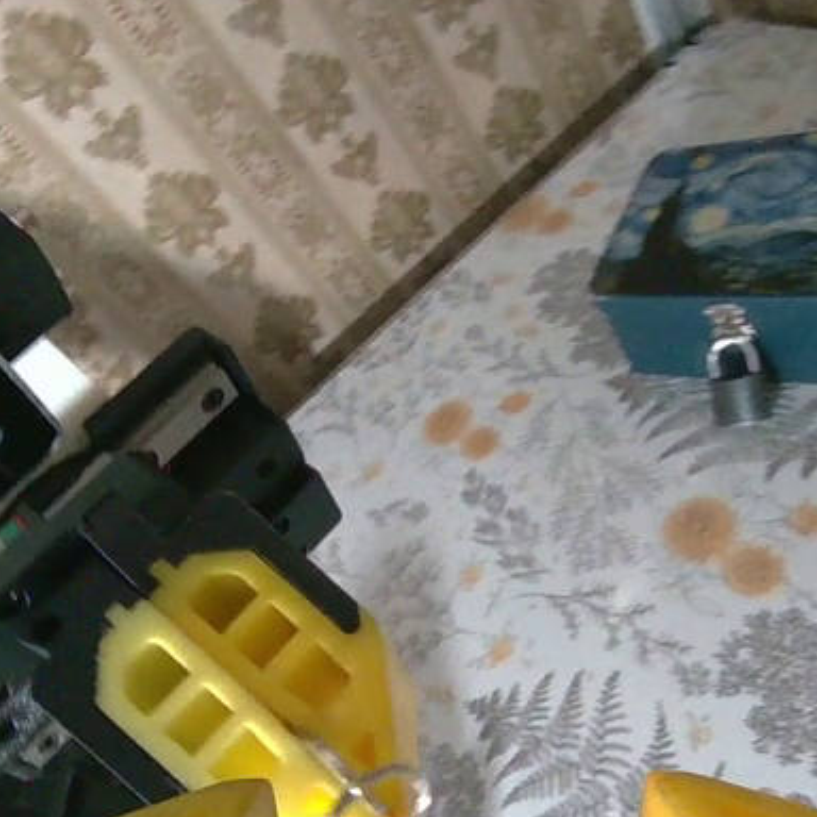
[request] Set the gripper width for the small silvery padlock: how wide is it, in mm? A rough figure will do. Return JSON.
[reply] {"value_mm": 30}
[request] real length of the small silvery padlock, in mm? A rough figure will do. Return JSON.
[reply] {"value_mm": 68}
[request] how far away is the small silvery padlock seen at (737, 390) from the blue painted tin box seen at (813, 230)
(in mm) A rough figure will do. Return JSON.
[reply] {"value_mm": 92}
